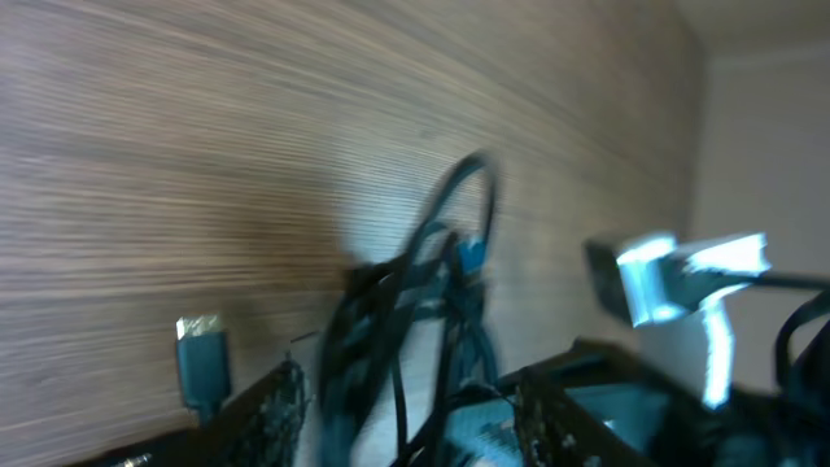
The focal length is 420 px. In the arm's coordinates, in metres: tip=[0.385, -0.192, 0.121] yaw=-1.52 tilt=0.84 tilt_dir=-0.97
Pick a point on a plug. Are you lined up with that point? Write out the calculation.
Plug: pixel (201, 363)
Where the gripper would land if it went straight down: (212, 293)
Gap right in the image ≈ -0.007 m
Gap up in the image ≈ -0.032 m
Image right, in the arm's axes = (cos(yaw), sin(yaw)) = (cos(-1.52), sin(-1.52)) = (0.051, -0.999)
Image up, in the arm's axes = (-sin(yaw), cos(yaw)) = (0.999, 0.051)
Move = gap right × image right + gap up × image up = -0.007 × (0.051, -0.999) + (-0.032) × (0.999, 0.051) = (-0.032, 0.005) m
Target = tip + move = (0.385, -0.192) + (-0.032, 0.005) = (0.353, -0.187) m
Length of the move = √((-0.032)² + 0.005²) = 0.032 m
Lined up (within 0.02 m)? 0.032 ≥ 0.02, so no
